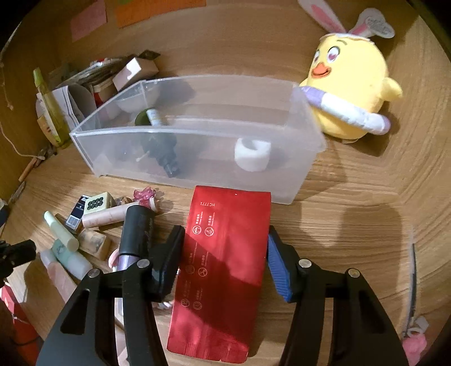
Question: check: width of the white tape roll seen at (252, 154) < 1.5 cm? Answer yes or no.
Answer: no

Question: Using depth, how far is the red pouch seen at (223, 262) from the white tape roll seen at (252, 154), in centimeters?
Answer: 8 cm

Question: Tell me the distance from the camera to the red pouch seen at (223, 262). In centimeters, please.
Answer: 10 cm

